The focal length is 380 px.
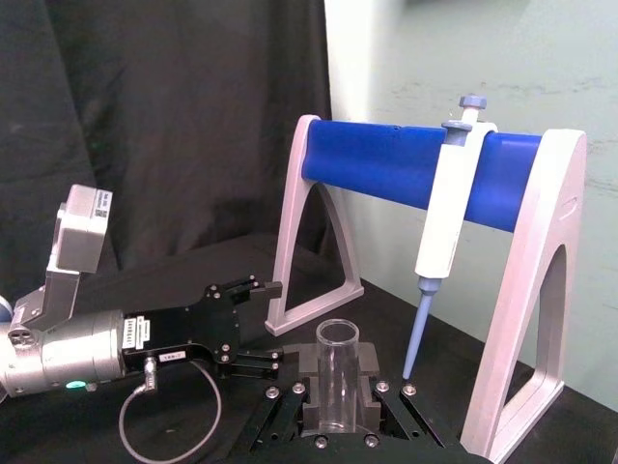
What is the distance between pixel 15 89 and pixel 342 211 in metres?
0.51

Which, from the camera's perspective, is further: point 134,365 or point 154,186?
point 154,186

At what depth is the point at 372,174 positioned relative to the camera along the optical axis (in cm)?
37.8

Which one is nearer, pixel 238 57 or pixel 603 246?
pixel 603 246

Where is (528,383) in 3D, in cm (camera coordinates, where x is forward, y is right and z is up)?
(39.0, 22.8, -15.6)

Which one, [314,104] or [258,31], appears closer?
[258,31]

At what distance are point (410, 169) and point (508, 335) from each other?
0.16 m

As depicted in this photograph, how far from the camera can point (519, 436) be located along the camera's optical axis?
1.133ft

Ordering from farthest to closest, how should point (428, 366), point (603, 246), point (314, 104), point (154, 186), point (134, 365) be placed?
1. point (314, 104)
2. point (154, 186)
3. point (603, 246)
4. point (428, 366)
5. point (134, 365)

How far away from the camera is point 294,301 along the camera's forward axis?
60.0 centimetres

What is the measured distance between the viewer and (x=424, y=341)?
1.610ft

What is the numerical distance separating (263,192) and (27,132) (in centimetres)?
41.9

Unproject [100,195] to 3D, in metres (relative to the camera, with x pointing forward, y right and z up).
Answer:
(0.238, -0.130, 0.023)

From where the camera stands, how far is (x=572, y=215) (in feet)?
0.88

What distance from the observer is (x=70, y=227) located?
0.22m

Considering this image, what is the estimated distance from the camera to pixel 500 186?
0.28m

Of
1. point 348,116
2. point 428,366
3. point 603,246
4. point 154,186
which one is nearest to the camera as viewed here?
point 428,366

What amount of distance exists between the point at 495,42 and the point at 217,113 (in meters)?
0.51

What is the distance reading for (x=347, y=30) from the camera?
897mm

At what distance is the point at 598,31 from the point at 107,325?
0.71 meters

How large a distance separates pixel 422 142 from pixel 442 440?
0.27 metres

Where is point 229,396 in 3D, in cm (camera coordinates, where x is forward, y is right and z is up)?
(41.1, -8.5, -17.8)

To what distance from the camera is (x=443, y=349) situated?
0.47 m
